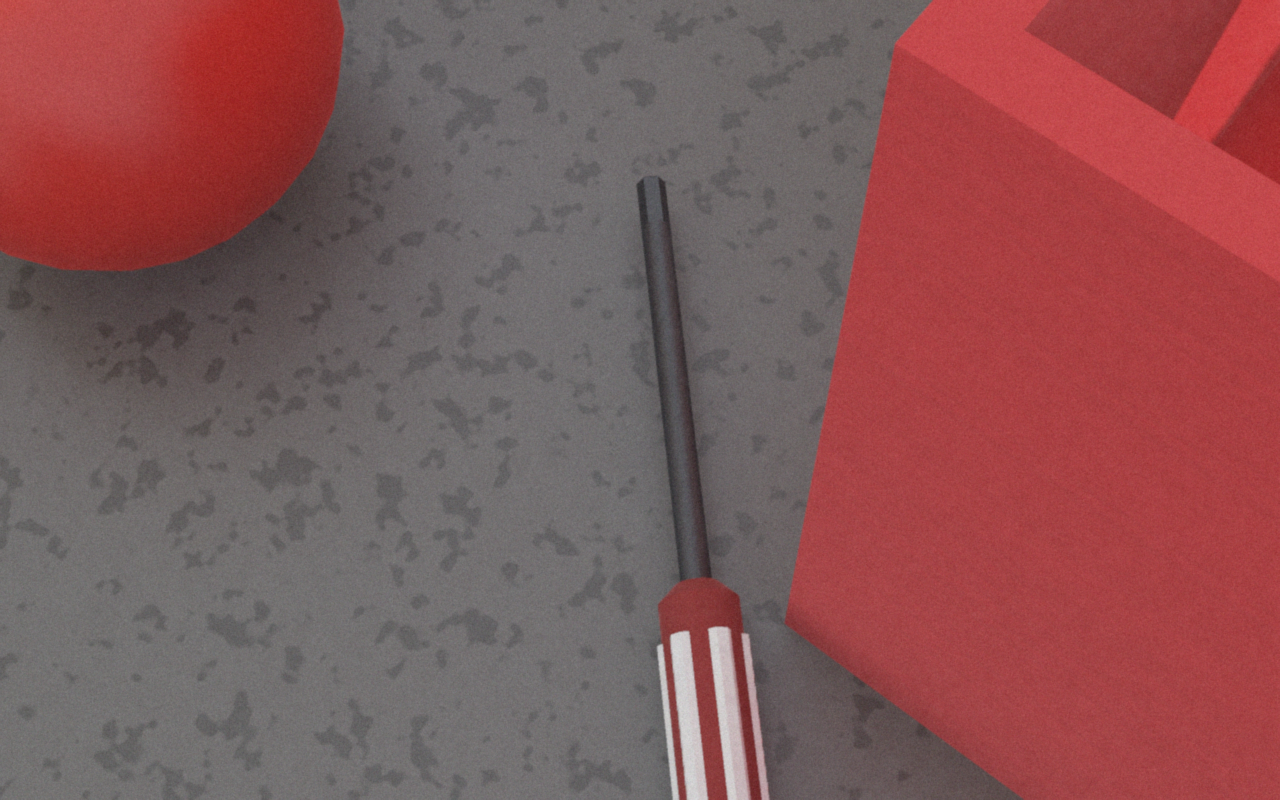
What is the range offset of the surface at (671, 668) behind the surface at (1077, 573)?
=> 7.9 centimeters
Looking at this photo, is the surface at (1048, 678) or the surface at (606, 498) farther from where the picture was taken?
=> The surface at (606, 498)
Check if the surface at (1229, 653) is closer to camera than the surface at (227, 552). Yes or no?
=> Yes
